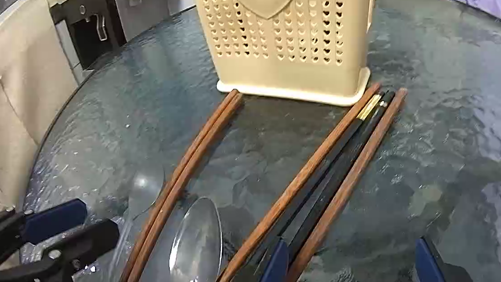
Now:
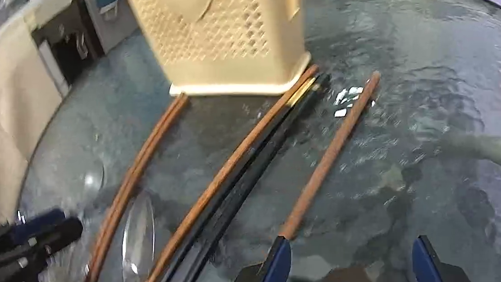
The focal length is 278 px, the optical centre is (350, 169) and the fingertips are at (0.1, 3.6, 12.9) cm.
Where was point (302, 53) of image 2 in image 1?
[363, 66]
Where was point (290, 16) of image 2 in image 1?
[367, 28]
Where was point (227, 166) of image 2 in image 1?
[301, 176]
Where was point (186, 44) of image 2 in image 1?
[249, 40]
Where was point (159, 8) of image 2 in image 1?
out of view
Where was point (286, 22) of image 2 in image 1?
[364, 34]
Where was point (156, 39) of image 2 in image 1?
[212, 31]
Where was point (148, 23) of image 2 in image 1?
[207, 12]
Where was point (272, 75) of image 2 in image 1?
[341, 85]
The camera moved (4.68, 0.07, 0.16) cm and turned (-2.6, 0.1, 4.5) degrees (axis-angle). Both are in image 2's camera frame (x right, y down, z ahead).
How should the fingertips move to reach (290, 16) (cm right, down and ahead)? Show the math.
Same point in image 1: (367, 28)
Lens distortion: too large to triangulate
Depth by eye ≈ 17.5 cm
Right of the camera ≈ -4.3 cm
Down from the camera ≈ -11.0 cm
From the fingertips = (right, down, depth) − fingertips = (-4.3, -11.0, 17.5) − (0.1, 3.6, 12.9) = (-4.4, -14.6, 4.6) cm
Would closing now pinch that exact spot? no
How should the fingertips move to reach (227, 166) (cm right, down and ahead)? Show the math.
Same point in image 1: (301, 176)
Lens distortion: too large to triangulate
Depth by eye ≈ 15.8 cm
Right of the camera ≈ -7.5 cm
Down from the camera ≈ -0.2 cm
From the fingertips = (right, down, depth) − fingertips = (-7.5, -0.2, 15.8) − (0.1, 3.6, 12.9) = (-7.6, -3.8, 2.9) cm
Would closing now pinch that exact spot? no
